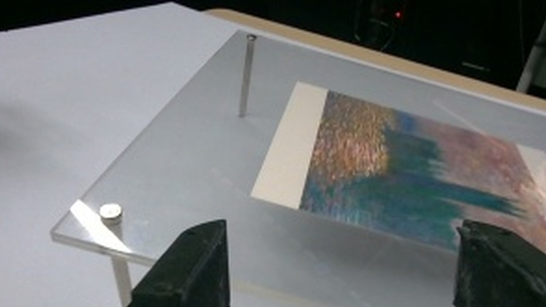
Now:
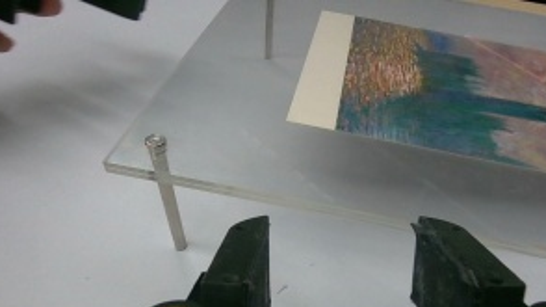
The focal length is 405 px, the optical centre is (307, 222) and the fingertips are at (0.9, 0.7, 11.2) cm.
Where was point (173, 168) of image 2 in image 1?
[128, 242]
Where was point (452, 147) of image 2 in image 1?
[412, 234]
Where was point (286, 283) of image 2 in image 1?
out of view
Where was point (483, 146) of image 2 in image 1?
[442, 234]
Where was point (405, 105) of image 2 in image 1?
[370, 186]
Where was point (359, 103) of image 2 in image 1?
[325, 181]
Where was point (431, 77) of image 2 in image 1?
[396, 158]
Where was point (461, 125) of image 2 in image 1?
[422, 211]
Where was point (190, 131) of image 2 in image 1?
[150, 200]
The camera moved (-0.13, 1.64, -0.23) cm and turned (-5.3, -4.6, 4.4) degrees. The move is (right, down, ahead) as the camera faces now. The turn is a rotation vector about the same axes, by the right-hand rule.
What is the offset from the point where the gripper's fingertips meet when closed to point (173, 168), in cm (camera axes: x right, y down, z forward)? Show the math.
Match in image 1: (128, 242)
Lens distortion: small
Corrected for the turn = (128, 242) rotated by (5.3, 4.6, -4.4) degrees = (166, 216)
Shift in y = 216 − 168 = 48 px
Pixels from centre = 216 − 222 = -6 px
Depth = (focal length × move down − pixels from centre × move ahead) ÷ shift = (405 × 1.64 − (-6) × (-0.23)) ÷ 48 = (664.2 − 1.38) ÷ 48 = 662.82 ÷ 48 = 13.8 cm
Right of the camera = (x − centre x) × depth ÷ focal length = (173 − 307) × 13.8 ÷ 405 = -4.6 cm
Down from the camera = (y − centre y) × depth ÷ focal length = (168 − 222) × 13.8 ÷ 405 = -1.8 cm
Offset = (right, down, depth) − fingertips = (-4.6, -1.8, 13.8) − (0.9, 0.7, 11.2) = (-5.5, -2.5, 2.6) cm
If I closed now, would that point be between the fingertips? no
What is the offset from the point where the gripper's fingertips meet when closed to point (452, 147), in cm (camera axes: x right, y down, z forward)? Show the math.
Match in image 1: (412, 234)
Lens distortion: small
Corrected for the turn = (412, 234) rotated by (5.3, 4.6, -4.4) degrees = (447, 187)
Shift in y = 187 − 147 = 40 px
Pixels from centre = 187 − 222 = -35 px
Depth = (focal length × move down − pixels from centre × move ahead) ÷ shift = (405 × 1.64 − (-35) × (-0.23)) ÷ 40 = (664.2 − 8.05) ÷ 40 = 656.15 ÷ 40 = 16.4 cm
Right of the camera = (x − centre x) × depth ÷ focal length = (452 − 307) × 16.4 ÷ 405 = 5.9 cm
Down from the camera = (y − centre y) × depth ÷ focal length = (147 − 222) × 16.4 ÷ 405 = -3.0 cm
Offset = (right, down, depth) − fingertips = (5.9, -3.0, 16.4) − (0.9, 0.7, 11.2) = (5.0, -3.7, 5.2) cm
If I closed now, would that point be between the fingertips? no
